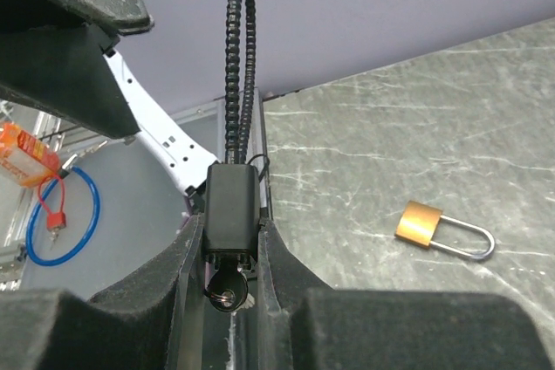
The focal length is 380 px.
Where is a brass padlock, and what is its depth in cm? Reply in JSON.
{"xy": [421, 218], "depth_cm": 50.8}
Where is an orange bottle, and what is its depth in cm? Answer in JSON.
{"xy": [7, 148], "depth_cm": 73.9}
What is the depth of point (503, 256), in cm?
46.6
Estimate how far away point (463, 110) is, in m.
0.592
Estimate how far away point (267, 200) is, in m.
0.628
